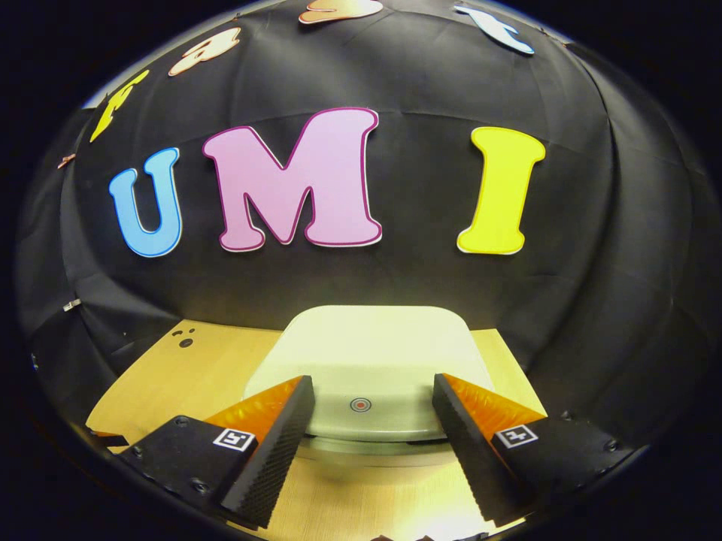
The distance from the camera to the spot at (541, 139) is 11.8 inches.
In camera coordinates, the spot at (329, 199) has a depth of 16.5 inches.
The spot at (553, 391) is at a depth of 19.1 inches.
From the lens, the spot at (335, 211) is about 17.0 inches away.
